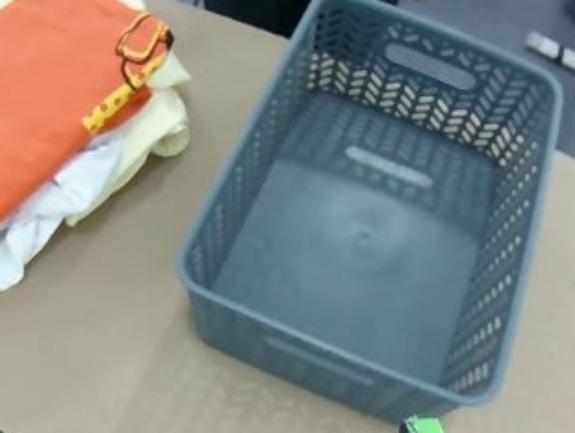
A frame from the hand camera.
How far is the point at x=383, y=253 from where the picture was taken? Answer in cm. 58.0
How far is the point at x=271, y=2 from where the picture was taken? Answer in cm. 100.3
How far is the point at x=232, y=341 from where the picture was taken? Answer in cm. 48.6
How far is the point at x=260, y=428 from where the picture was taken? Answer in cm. 49.8
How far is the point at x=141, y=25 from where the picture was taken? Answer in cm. 50.8
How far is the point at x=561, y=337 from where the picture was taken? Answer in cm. 56.5
